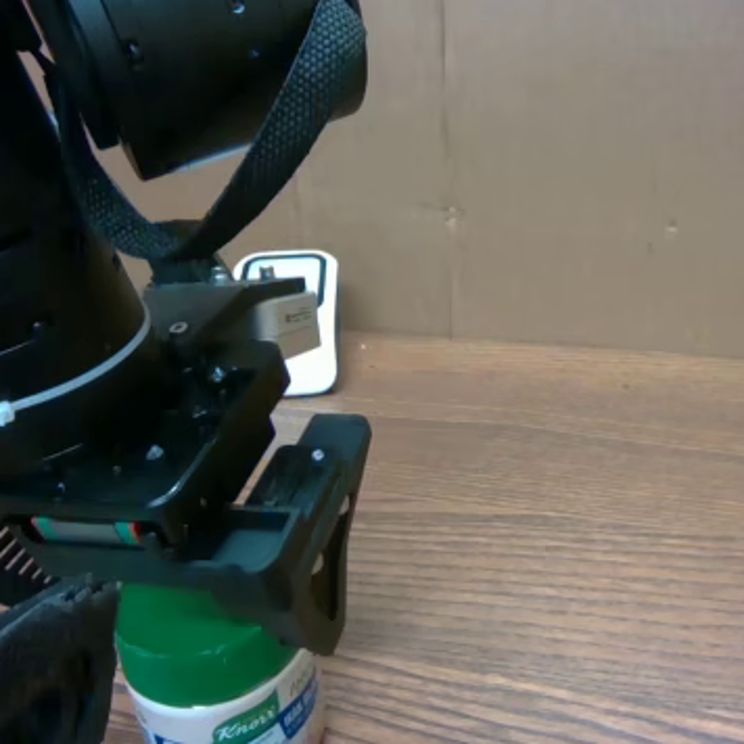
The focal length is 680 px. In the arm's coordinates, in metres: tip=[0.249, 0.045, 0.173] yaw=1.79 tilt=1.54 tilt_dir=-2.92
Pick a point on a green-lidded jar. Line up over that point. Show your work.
Green-lidded jar: pixel (224, 684)
Where the gripper would land: below the image
Gap right in the image ≈ -0.079 m
Gap up in the image ≈ 0.076 m
Image right, in the arm's axes = (cos(yaw), sin(yaw)) = (cos(1.79), sin(1.79)) = (-0.217, 0.976)
Image up, in the arm's axes = (-sin(yaw), cos(yaw)) = (-0.976, -0.217)
Move = gap right × image right + gap up × image up = -0.079 × (-0.217, 0.976) + 0.076 × (-0.976, -0.217) = (-0.057, -0.094) m
Goal = tip + move = (0.249, 0.045) + (-0.057, -0.094) = (0.192, -0.049) m
Distance to move = √((-0.057)² + (-0.094)²) = 0.110 m
Lined up before moving (within 0.02 m)? 0.110 ≥ 0.02, so no
